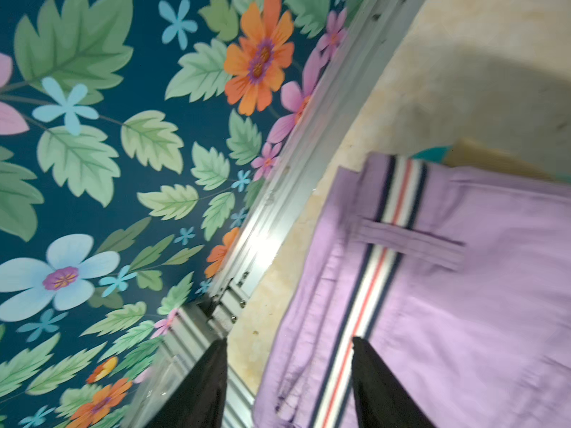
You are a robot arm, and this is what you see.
What's the camera's distance to the lilac pants at (499, 296)? (in millimetres) Digits only.
Answer: 123
Depth estimate for point (238, 179), please. (in millimetres) Digits only.
Answer: 333
how far away is point (469, 365) from the lilac pants at (499, 296)
(in millimetres) Digits only.
Answer: 42
Where along the depth axis is point (435, 296), counting from the camera? (in millimetres) Digits only.
Answer: 136
In this picture, how far from the camera is point (469, 365)? (in millimetres) Digits only.
Answer: 132
how about point (387, 191), is it farther than 72 millimetres from the camera
Answer yes or no.
Answer: yes
Work out how far point (108, 385) is from point (100, 101). (in millimetres) Digits only.
Answer: 389
Is the distance from the camera to point (100, 101) greater than the distance to point (101, 236)? Answer yes or no.
Answer: no
